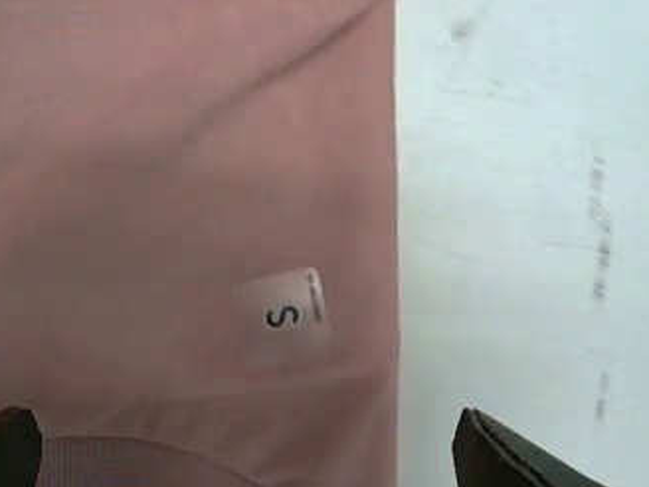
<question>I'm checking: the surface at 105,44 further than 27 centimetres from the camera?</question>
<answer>no</answer>
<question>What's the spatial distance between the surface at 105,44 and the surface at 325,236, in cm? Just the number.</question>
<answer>6</answer>
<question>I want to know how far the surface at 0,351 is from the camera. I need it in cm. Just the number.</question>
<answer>16</answer>
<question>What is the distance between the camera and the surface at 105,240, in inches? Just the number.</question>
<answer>7</answer>
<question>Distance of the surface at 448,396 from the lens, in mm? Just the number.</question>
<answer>193</answer>
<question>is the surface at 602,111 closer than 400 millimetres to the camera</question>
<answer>yes</answer>
